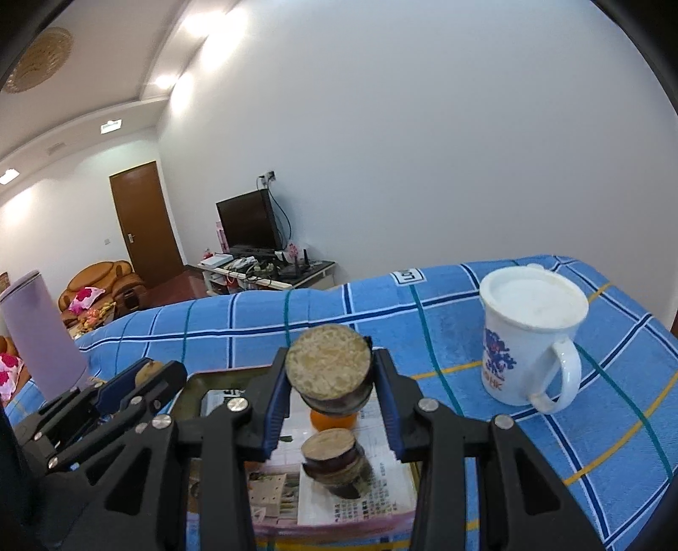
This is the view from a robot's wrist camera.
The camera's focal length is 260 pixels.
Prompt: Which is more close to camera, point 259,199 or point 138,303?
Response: Going with point 259,199.

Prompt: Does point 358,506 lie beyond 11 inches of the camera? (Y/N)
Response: N

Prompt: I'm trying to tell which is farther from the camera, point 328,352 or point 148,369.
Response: point 148,369

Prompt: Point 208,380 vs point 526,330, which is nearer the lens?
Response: The nearer one is point 526,330.

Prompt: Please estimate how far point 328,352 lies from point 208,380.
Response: I'd say 7.7 inches.

